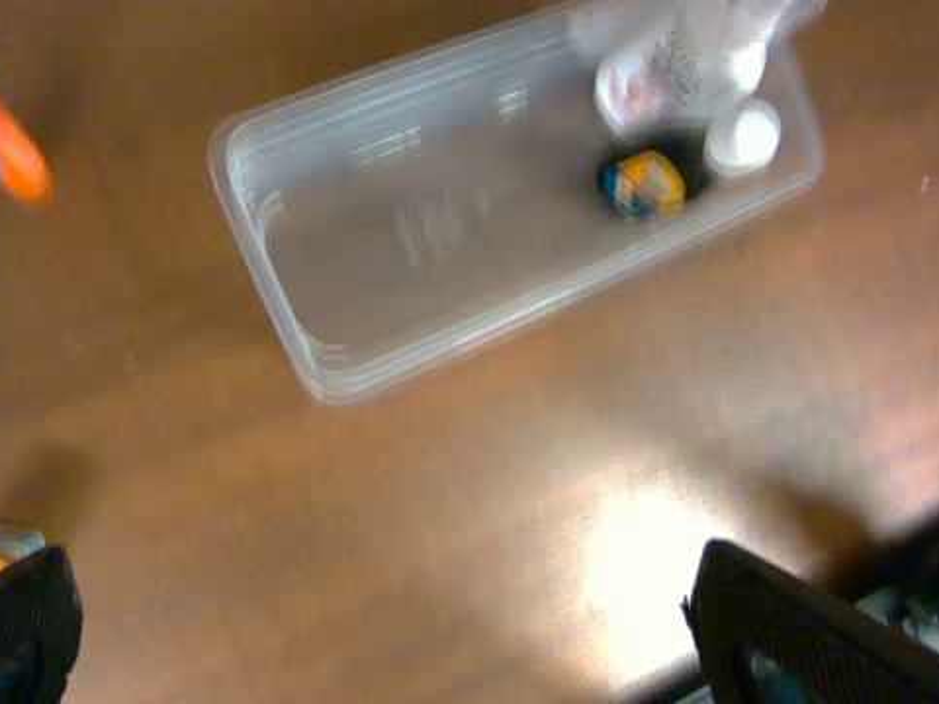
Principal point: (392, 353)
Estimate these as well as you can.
Relative to the point where the closed fingertips meet, find the position of the bottle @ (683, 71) along the camera axes x right, y down, z forward. Give the answer in cm.

(16.5, -19.2, 25.8)

